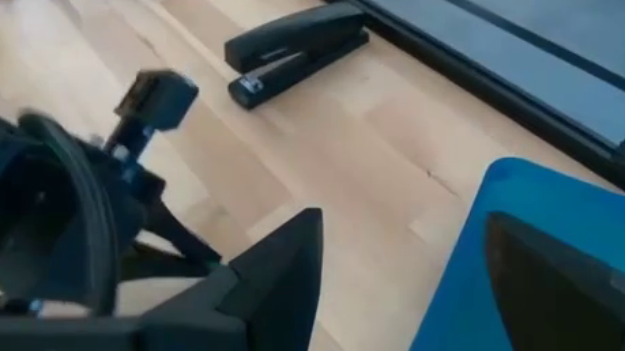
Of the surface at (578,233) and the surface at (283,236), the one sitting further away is the surface at (578,233).
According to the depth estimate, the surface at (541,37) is 1.714 m from the camera.
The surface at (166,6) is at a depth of 0.535 m.
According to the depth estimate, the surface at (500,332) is 0.264 m from the camera.
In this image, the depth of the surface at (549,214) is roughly 0.280 m.
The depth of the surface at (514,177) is 0.276 m.
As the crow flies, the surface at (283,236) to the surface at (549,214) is 0.250 m.
